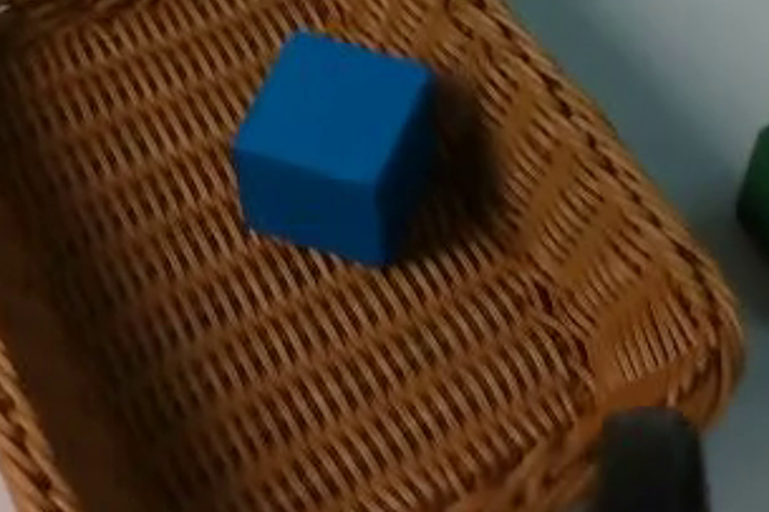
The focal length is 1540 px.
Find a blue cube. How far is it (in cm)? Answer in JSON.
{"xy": [334, 137], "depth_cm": 47.6}
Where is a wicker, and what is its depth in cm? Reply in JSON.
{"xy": [260, 440], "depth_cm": 47.3}
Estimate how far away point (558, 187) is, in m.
0.490
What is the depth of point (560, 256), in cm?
49.6
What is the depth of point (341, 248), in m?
0.504
